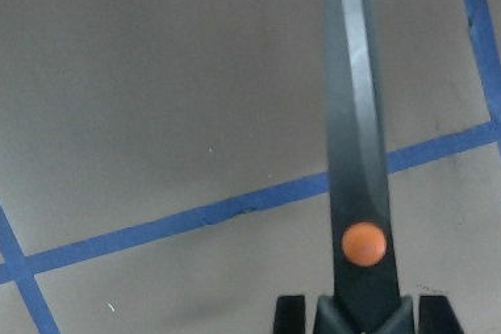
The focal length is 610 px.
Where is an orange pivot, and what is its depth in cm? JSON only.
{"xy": [364, 241], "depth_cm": 14.1}
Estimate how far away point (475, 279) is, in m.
0.293
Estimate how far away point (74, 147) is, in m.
0.277
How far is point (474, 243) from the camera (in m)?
0.289
